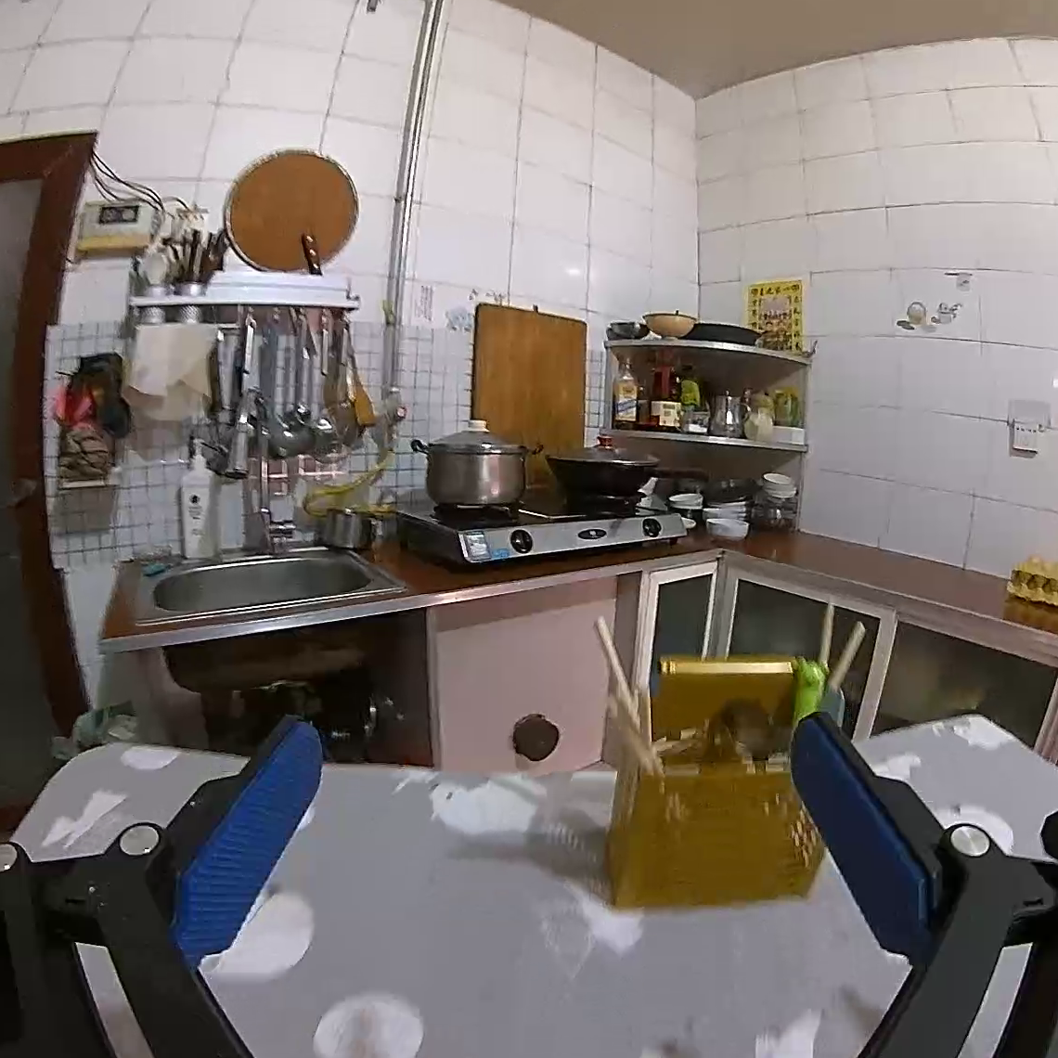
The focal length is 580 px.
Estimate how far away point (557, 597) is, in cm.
132.1
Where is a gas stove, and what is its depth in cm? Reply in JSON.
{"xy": [550, 524], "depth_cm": 131.2}
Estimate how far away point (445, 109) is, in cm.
136.3
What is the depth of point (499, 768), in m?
1.33
